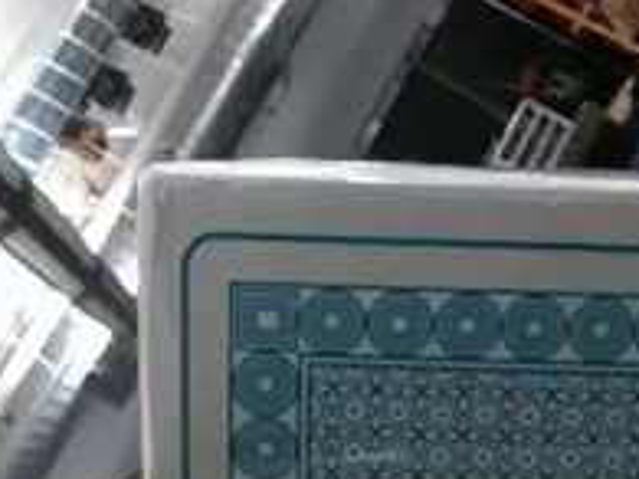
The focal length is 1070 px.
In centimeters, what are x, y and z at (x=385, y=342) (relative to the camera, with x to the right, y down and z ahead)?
(0.6, 0.9, 8.7)

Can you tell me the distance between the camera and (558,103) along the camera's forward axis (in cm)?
460.2

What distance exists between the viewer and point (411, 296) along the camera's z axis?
0.283 ft

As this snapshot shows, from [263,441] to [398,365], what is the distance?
13 millimetres

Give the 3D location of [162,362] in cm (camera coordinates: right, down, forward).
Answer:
(-1.3, 1.1, 9.0)

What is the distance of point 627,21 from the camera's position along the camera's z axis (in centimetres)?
313.9

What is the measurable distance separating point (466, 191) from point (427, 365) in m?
0.015

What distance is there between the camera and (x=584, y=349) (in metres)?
0.085

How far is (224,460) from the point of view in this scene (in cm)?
8.9

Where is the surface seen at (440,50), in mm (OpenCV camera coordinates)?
(569, -854, 4903)

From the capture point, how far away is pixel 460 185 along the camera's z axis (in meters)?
0.086

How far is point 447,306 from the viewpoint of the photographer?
86 mm

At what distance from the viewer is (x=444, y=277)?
3.38 inches

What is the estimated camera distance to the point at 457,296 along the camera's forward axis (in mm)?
86
